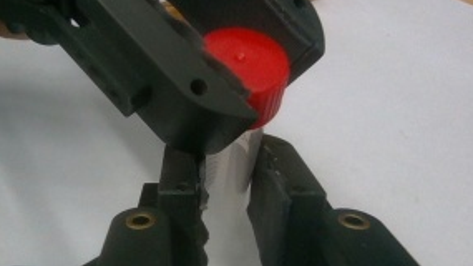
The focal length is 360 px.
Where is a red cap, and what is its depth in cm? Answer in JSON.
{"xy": [253, 55], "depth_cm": 7.8}
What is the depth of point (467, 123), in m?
0.276
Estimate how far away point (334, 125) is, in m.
0.282
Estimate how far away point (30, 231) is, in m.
0.234
